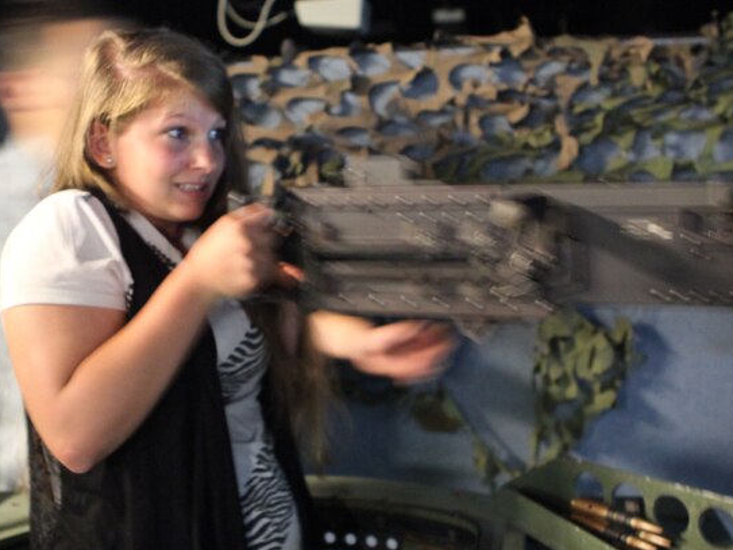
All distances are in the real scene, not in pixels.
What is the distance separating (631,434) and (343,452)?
2.02ft

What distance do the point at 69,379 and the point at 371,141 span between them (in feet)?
4.02

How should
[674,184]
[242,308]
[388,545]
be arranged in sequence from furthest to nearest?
[388,545] > [242,308] > [674,184]

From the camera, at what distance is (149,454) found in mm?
782

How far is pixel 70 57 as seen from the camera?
0.77m

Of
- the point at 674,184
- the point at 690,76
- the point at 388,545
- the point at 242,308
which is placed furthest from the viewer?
the point at 690,76

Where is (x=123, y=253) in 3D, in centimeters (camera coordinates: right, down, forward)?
(-21, -2, 75)

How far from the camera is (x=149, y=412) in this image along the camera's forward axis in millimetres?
760

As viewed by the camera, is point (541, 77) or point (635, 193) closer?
point (635, 193)

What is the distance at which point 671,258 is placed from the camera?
70cm

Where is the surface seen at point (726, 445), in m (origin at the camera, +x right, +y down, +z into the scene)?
(0.72, 0.34, 1.78)

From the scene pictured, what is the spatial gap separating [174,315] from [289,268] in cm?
11

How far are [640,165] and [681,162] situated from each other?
0.08 meters

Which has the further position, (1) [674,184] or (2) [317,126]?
(2) [317,126]

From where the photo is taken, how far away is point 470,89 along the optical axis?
1809mm

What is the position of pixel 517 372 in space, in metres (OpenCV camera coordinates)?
(0.32, 0.21, 1.88)

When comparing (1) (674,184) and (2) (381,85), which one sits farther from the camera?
(2) (381,85)

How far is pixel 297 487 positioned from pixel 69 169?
422 mm

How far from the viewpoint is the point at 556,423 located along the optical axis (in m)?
1.85

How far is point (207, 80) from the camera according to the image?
741 mm

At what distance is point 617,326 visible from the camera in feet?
5.94

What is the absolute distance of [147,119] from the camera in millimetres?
726

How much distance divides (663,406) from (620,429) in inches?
3.9
